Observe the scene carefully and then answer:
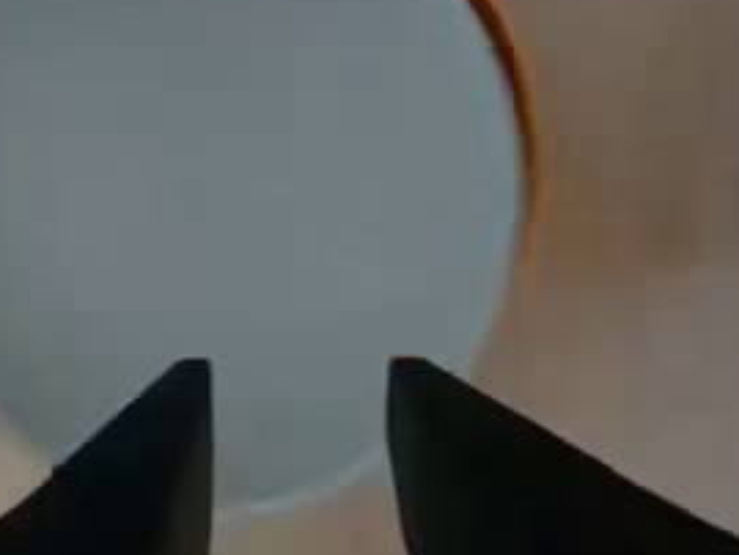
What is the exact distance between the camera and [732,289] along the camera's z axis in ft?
0.918

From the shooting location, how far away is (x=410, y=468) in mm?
97

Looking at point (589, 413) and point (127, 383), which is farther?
point (589, 413)

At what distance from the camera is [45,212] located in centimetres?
22.5

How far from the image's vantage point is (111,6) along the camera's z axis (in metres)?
0.215

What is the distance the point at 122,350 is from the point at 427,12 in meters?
0.113

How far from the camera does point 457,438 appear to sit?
0.280 ft

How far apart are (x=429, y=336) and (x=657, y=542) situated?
0.130 meters

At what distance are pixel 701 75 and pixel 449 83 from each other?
113 millimetres

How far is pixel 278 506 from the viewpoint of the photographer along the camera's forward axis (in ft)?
0.634

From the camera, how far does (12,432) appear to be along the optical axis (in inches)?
7.93

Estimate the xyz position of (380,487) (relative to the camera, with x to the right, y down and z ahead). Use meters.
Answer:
(0.002, 0.070, 0.304)

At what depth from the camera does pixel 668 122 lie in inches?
10.88

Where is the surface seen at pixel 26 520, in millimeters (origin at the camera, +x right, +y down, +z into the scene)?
(-25, 18, 63)

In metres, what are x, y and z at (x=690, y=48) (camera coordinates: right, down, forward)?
(0.091, -0.066, 0.273)

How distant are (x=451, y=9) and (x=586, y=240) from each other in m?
0.123

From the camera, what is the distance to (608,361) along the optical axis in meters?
0.288

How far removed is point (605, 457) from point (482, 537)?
223mm

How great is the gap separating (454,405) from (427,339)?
0.345 feet
